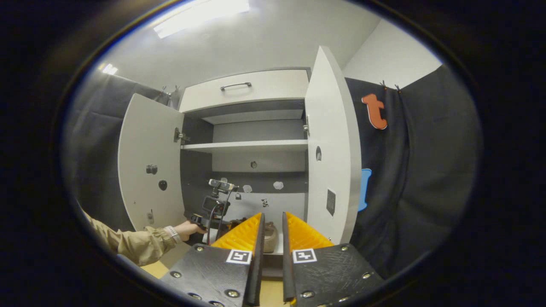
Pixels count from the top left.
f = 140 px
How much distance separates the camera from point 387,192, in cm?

60.5 centimetres

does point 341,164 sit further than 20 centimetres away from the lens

no

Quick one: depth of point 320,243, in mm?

79 millimetres

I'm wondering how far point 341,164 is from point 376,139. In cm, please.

70.1 centimetres

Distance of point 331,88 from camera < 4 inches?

no

